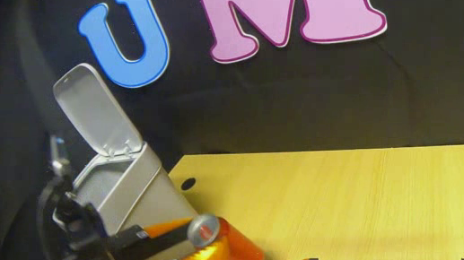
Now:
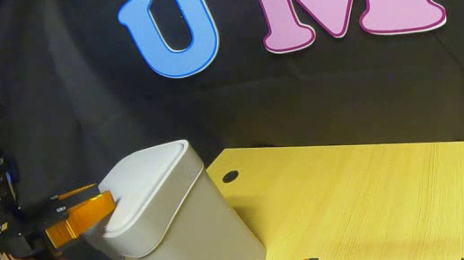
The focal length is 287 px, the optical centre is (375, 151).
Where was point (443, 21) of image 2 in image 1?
[384, 27]
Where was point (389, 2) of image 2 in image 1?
[328, 10]
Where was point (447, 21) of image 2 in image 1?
[388, 27]
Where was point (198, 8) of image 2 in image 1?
[150, 19]
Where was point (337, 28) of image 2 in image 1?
[279, 37]
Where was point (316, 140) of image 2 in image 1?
[268, 147]
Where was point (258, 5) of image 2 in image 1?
[203, 16]
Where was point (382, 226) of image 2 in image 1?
[329, 234]
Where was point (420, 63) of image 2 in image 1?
[363, 70]
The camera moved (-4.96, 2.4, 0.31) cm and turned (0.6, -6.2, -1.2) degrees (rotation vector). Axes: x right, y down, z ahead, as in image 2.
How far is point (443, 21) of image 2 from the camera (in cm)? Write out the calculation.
Match in image 1: (384, 27)
Lens distortion: too large to triangulate
Depth by eye ≈ 44.7 cm
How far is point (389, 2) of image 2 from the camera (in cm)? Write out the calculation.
Match in image 1: (328, 10)
Lens distortion: too large to triangulate
Depth by eye ≈ 43.6 cm
